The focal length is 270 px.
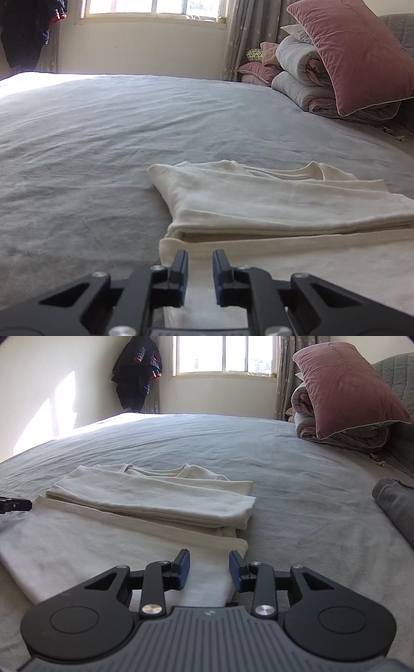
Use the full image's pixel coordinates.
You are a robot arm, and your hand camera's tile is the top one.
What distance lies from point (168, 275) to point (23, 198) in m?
0.227

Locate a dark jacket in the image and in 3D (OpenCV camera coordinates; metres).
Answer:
(31, 17), at (-1.375, -1.256, 1.538)

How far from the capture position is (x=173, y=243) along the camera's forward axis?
196 millimetres

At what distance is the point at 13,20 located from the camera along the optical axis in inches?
57.39

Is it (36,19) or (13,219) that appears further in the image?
(36,19)

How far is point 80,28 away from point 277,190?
8.239ft

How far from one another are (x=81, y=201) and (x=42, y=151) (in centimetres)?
16.5

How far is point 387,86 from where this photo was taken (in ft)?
2.348

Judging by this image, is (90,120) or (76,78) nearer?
(90,120)

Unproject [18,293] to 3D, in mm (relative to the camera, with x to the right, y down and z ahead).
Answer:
(-131, 84, 135)

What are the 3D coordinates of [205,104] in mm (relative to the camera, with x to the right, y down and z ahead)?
(-4, -189, 777)

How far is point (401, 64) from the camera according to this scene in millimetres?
687

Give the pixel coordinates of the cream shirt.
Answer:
(292, 205)

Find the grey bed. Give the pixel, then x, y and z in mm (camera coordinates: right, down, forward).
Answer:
(60, 141), at (-238, -47, 388)

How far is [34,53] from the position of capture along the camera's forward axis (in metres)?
1.722

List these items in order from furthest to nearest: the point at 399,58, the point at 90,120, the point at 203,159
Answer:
the point at 399,58
the point at 90,120
the point at 203,159

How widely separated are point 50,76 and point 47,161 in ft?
3.760

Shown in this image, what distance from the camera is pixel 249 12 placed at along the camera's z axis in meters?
2.051

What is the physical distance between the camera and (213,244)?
0.664ft

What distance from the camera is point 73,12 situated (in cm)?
194.5
